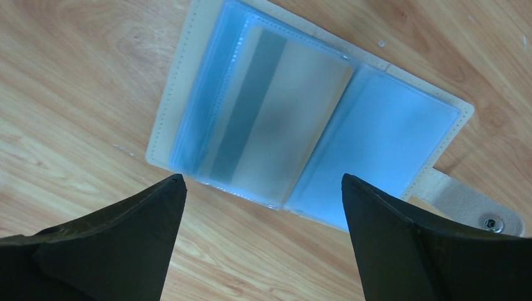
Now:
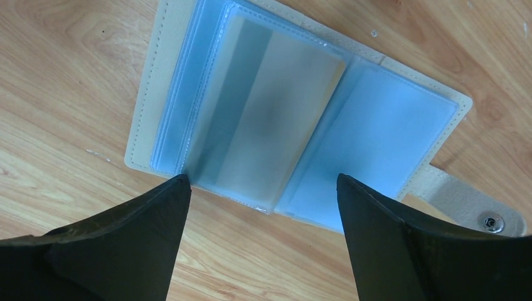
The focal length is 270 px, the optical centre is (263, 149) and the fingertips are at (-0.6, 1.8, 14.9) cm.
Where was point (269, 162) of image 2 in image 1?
[280, 163]
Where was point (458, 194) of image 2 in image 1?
[460, 196]
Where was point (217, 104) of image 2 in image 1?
[234, 106]
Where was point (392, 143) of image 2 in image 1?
[396, 146]
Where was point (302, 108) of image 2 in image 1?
[312, 112]
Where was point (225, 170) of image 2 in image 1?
[239, 168]
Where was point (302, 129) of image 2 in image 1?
[311, 132]
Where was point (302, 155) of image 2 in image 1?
[310, 157]
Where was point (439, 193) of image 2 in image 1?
[442, 196]
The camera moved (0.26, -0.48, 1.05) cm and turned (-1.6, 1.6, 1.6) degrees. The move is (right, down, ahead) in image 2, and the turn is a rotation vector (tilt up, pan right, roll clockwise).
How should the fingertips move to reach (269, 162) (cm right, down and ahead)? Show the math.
In image 1: (280, 163)
Lens distortion: small
Corrected for the turn = (280, 163) rotated by (1.6, -1.6, -1.6) degrees = (273, 155)
Parallax in y = 155 - 162 = -7 px, too small to triangulate
Depth by eye ≈ 14.4 cm
Right of the camera = (x - centre x) * depth / focal length = (269 - 263) * 14.4 / 270 = 0.3 cm
Down from the camera = (y - centre y) * depth / focal length = (162 - 149) * 14.4 / 270 = 0.7 cm
From the fingertips = (right, down, depth) - fingertips = (0.3, 0.7, 14.4) - (-0.6, 1.8, 14.9) = (0.9, -1.1, -0.5) cm
Would closing now pinch that exact spot? maybe
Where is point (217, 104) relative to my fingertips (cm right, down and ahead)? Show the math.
In image 1: (234, 106)
Lens distortion: small
Corrected for the turn = (234, 106) rotated by (1.6, -1.6, -1.6) degrees = (225, 99)
Parallax in x = 225 - 217 = 8 px, too small to triangulate
Depth by eye ≈ 12.9 cm
Right of the camera = (x - centre x) * depth / focal length = (217 - 263) * 12.9 / 270 = -2.2 cm
Down from the camera = (y - centre y) * depth / focal length = (104 - 149) * 12.9 / 270 = -2.1 cm
From the fingertips = (right, down, depth) - fingertips = (-2.2, -2.1, 12.9) - (-0.6, 1.8, 14.9) = (-1.6, -3.9, -2.0) cm
Would closing now pinch that exact spot? no
